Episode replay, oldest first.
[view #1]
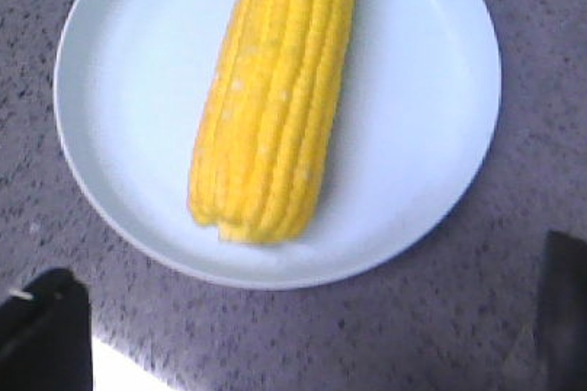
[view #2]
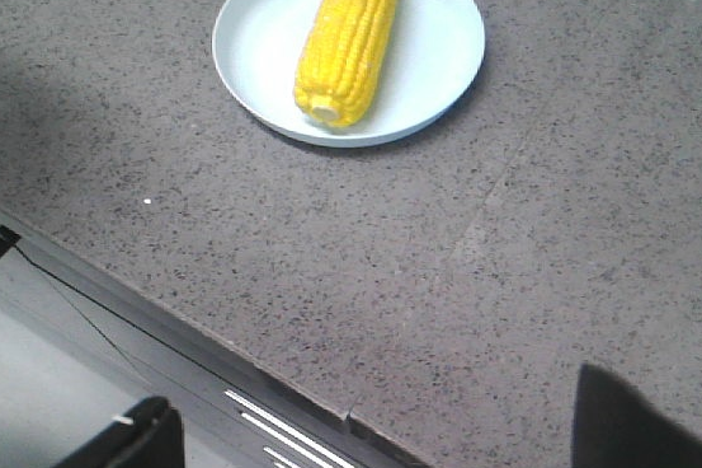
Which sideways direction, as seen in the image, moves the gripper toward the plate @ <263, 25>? Left
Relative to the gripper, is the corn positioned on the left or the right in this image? Left
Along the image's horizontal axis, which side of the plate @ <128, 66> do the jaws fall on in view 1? Right
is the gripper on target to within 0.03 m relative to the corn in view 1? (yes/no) Yes
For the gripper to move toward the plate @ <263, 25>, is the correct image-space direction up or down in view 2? Up
